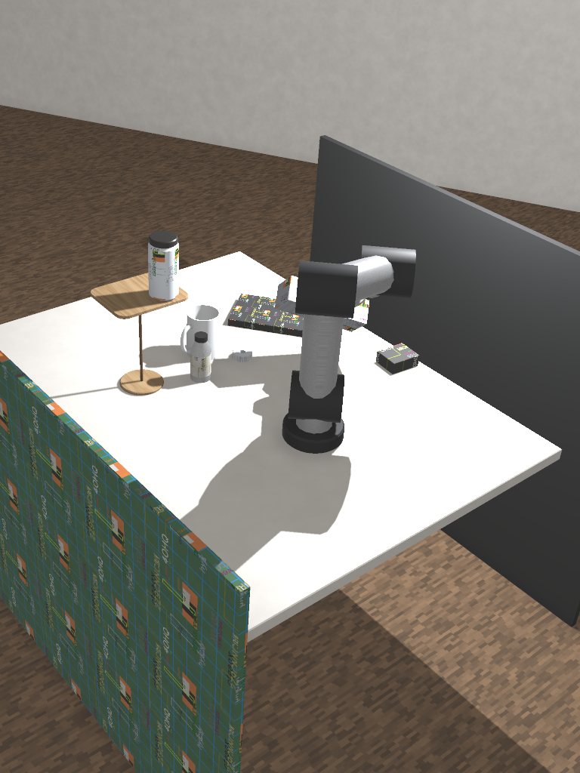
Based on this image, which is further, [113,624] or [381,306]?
[381,306]

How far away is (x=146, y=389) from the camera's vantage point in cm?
224.1

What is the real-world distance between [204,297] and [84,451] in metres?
0.83

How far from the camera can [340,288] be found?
183.7cm

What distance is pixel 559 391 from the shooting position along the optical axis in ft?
8.19

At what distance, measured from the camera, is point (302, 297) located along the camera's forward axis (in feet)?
6.05

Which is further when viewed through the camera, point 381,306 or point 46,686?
point 381,306

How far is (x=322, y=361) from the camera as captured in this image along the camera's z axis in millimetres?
1968

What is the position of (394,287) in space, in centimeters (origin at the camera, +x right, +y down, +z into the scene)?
(21.4, -20.1, 202.3)

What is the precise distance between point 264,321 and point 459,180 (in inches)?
121.69

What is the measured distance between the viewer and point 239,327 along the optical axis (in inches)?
98.84

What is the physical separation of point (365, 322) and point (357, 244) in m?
0.65

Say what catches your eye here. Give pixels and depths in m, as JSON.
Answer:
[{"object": "mug", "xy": [202, 323], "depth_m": 2.311}, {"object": "jar", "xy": [163, 266], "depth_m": 2.067}]

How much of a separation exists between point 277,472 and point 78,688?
832 millimetres

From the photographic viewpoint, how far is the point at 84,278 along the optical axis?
4.23 m

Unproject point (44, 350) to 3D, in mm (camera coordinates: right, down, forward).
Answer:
(-585, -86, 2366)

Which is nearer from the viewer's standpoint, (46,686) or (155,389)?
(155,389)

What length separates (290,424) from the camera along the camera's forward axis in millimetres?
2118
